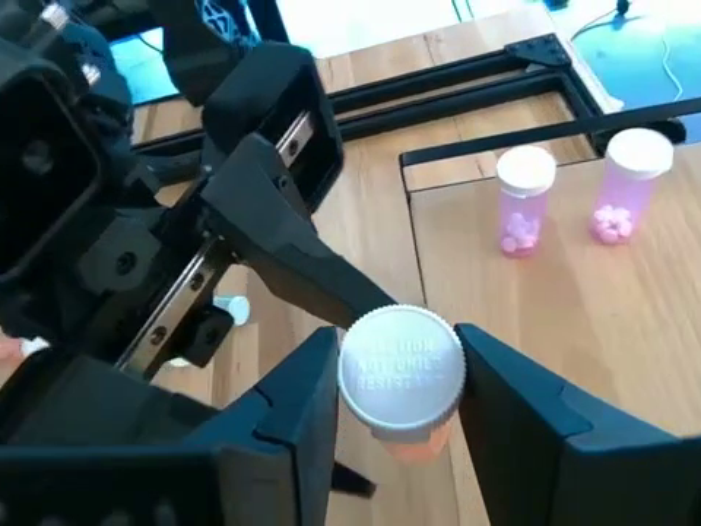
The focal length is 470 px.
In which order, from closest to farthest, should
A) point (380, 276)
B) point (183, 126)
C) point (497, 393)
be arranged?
point (497, 393) → point (380, 276) → point (183, 126)

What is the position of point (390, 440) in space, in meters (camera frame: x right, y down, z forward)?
(0.008, 0.035, 0.094)

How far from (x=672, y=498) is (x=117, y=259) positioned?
5.93 inches

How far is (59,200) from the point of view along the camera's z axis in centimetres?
13.2

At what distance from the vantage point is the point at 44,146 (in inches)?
4.87

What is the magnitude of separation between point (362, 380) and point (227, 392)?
35.8cm

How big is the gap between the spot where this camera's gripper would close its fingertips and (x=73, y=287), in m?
0.104

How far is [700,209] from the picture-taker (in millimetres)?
254

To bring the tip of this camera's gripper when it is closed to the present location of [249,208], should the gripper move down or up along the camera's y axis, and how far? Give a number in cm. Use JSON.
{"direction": "up", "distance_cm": 3.5}

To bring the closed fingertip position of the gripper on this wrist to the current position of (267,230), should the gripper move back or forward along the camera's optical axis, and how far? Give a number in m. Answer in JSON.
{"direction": "forward", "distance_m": 0.030}

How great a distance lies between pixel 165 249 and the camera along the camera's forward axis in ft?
0.510

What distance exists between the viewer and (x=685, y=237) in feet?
0.809

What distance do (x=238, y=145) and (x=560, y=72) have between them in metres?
0.500

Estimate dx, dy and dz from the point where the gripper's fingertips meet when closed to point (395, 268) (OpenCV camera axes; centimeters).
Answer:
(3.1, -1.4, 34.5)

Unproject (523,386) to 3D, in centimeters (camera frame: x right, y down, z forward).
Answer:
(2.7, 1.9, 7.4)

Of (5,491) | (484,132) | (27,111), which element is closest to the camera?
(5,491)

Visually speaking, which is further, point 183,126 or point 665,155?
point 183,126

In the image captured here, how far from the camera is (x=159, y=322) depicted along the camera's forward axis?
6.31 inches

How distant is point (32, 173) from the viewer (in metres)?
0.124

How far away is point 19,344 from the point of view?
1.598ft

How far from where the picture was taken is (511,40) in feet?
1.958

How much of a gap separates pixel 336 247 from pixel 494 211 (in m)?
0.224

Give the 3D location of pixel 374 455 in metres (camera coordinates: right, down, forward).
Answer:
(0.019, 0.148, 0.363)

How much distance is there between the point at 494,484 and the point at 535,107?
1.758 ft

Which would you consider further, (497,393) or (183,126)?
(183,126)

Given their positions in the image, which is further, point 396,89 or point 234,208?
point 396,89

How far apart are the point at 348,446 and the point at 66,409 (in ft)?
0.915
